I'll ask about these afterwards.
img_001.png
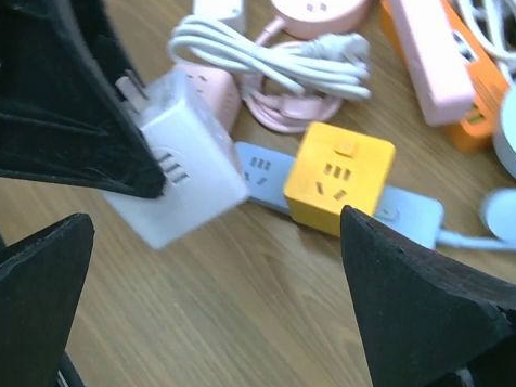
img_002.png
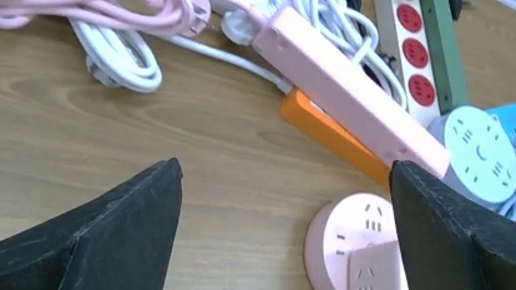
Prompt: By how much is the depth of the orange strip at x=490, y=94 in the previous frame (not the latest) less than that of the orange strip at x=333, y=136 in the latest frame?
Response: 10.3 cm.

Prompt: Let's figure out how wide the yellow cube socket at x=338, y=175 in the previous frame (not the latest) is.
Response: 5.9 cm.

